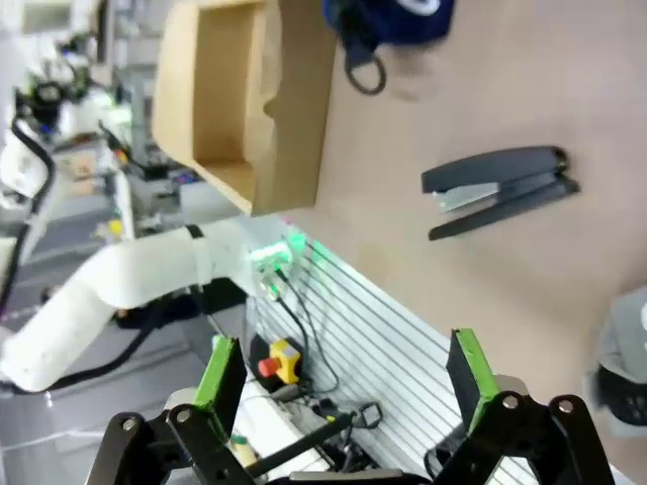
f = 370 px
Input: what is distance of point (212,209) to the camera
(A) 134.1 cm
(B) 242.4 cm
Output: (B) 242.4 cm
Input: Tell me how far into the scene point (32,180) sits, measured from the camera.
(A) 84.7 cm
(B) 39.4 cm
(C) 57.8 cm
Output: (C) 57.8 cm
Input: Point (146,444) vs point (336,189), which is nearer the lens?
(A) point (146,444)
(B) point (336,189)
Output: (A) point (146,444)
